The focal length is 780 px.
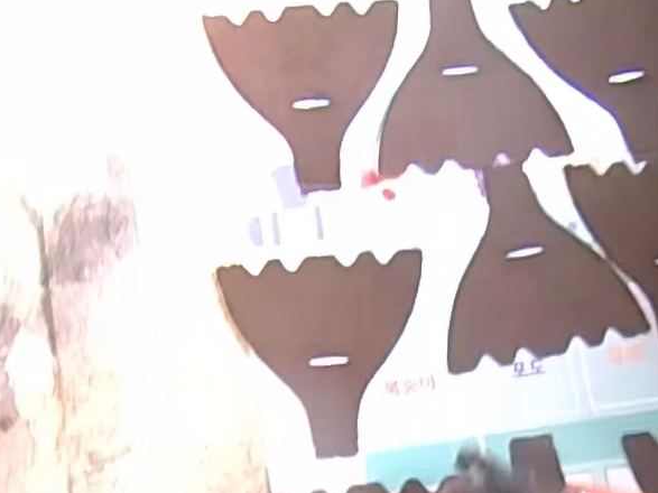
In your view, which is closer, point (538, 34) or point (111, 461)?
point (111, 461)

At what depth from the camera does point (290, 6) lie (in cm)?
57.8

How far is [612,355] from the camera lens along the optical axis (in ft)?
1.80

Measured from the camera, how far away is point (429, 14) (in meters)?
0.58

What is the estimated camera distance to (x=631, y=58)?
1.939 ft

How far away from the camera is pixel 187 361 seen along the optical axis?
54.8 centimetres

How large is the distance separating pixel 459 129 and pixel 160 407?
0.960 feet

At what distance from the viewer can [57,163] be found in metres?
0.56

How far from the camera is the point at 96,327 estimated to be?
0.55m

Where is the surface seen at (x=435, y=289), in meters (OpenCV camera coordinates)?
(0.076, 0.031, 0.554)

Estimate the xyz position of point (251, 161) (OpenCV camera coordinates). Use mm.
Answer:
(-56, -61, 564)

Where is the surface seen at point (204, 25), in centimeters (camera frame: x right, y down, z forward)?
(-9.1, -16.2, 56.8)

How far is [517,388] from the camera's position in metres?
0.55

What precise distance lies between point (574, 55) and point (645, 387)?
248 millimetres

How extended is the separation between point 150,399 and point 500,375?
246 millimetres

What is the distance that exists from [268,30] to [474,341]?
0.889 feet

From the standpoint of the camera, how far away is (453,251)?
0.56 metres

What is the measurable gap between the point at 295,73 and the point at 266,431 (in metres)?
0.26

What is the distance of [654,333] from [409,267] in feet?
0.58
